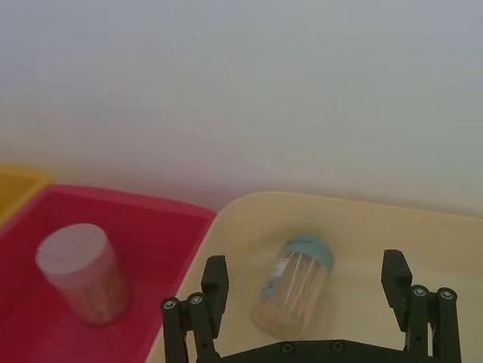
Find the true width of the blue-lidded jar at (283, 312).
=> 4.7 centimeters.
